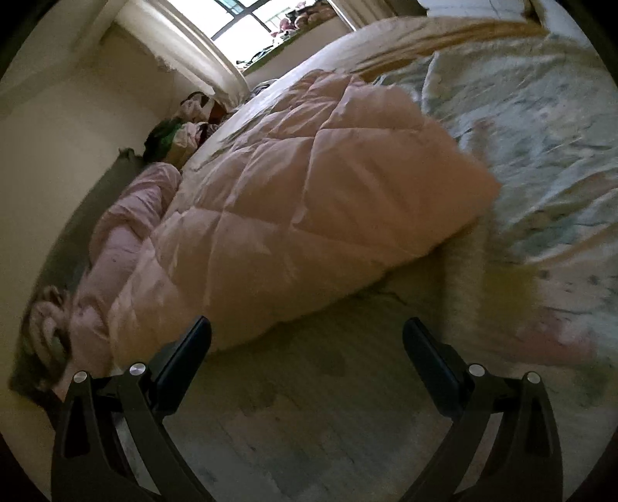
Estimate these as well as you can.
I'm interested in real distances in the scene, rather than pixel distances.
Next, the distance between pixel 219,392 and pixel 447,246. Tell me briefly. The Euclidean distance from pixel 219,392 to pixel 447,246 measures 0.230 metres.
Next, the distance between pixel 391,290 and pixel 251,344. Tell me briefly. The Euclidean distance from pixel 391,290 to pixel 251,344 measures 0.130 metres.
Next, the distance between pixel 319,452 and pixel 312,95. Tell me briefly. The Euclidean distance from pixel 319,452 to pixel 312,95 measures 0.299 metres.
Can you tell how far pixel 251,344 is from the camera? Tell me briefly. Along the camera's viewing axis, pixel 251,344 is 0.197 metres out.
